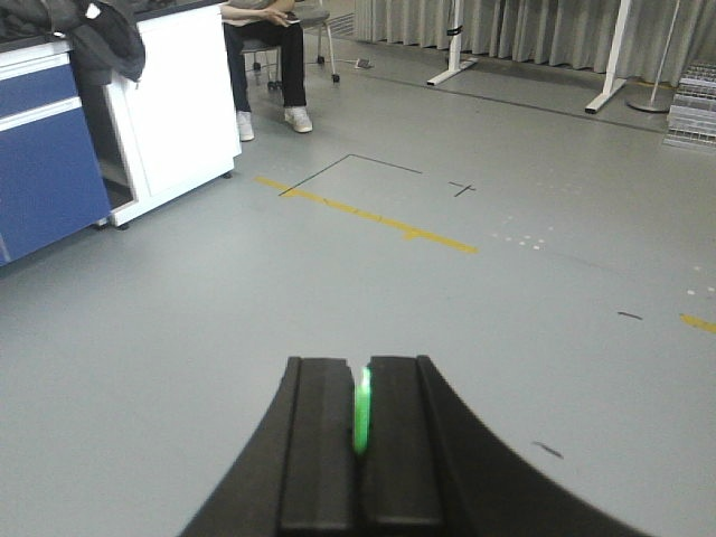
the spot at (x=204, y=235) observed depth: 2.13m
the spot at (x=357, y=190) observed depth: 2.41m
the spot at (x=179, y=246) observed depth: 2.07m
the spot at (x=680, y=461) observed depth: 1.26m
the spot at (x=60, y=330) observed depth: 1.68m
